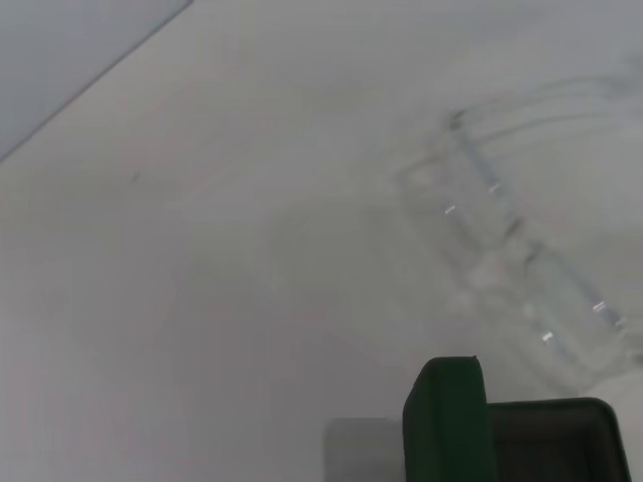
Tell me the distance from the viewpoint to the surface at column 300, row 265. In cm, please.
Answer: That's 40.9 centimeters.
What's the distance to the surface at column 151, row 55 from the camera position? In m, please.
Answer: The depth is 0.479 meters.
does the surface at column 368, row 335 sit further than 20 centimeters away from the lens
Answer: yep
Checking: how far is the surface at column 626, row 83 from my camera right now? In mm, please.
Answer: Close to 409 millimeters.
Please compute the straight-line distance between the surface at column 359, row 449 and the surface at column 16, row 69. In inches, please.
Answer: Around 13.4 inches.
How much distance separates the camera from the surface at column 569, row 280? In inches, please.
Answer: 14.8 inches or so.
